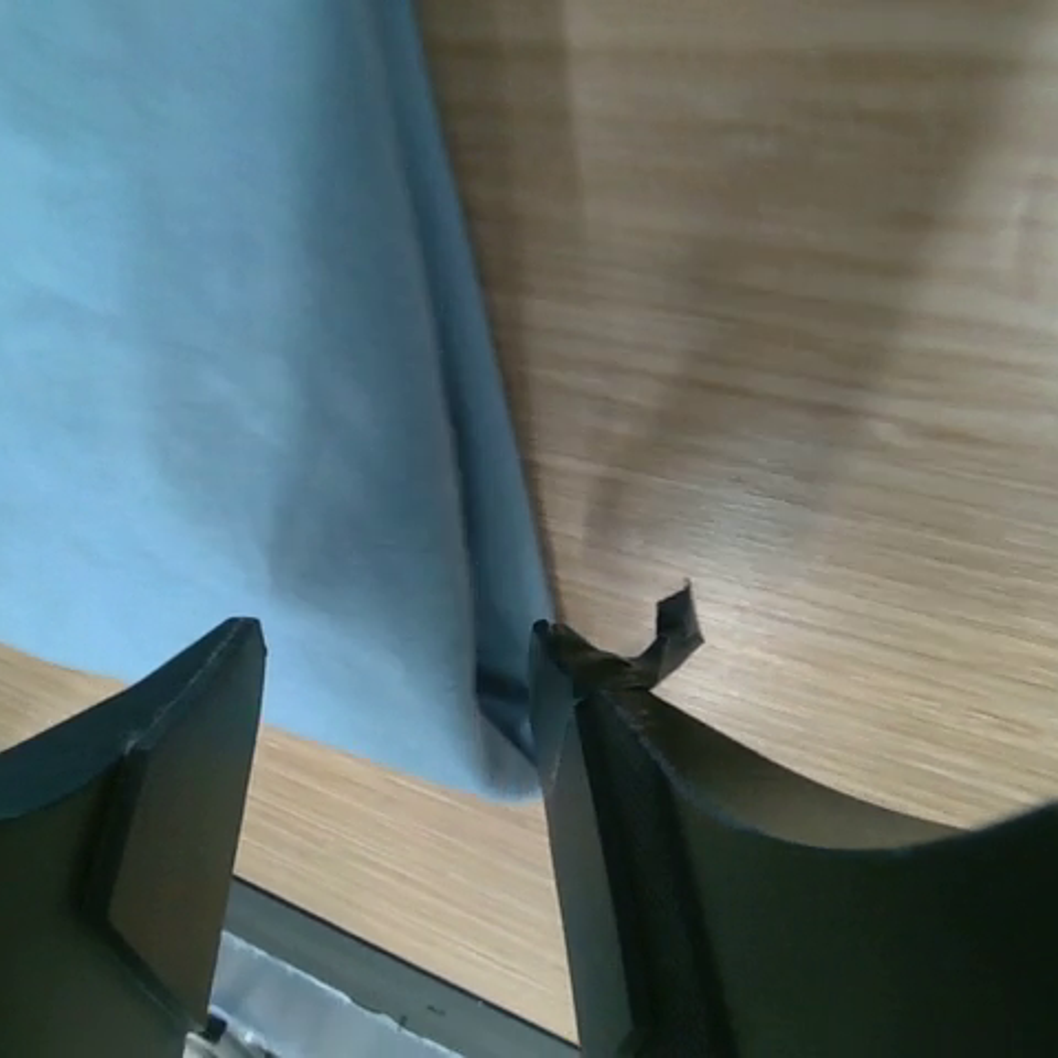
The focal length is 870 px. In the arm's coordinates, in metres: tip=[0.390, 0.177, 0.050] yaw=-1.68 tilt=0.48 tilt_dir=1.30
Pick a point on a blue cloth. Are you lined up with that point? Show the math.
Blue cloth: at (93, 307)
Spot straight below the gripper: (416, 596)
Error right in the picture ≈ -0.062 m
Error up in the picture ≈ 0.041 m
Picture right, in the arm's axes = (cos(yaw), sin(yaw)) = (cos(-1.68), sin(-1.68)) = (-0.109, -0.994)
Picture up, in the arm's axes = (-sin(yaw), cos(yaw)) = (0.994, -0.109)
Move = error right × picture right + error up × picture up = -0.062 × (-0.109, -0.994) + 0.041 × (0.994, -0.109) = (0.048, 0.057) m
New position = tip + move = (0.390, 0.177) + (0.048, 0.057) = (0.438, 0.234) m
Distance to move = √(0.048² + 0.057²) = 0.075 m
Lined up (within 0.02 m)? 0.075 ≥ 0.02, so no
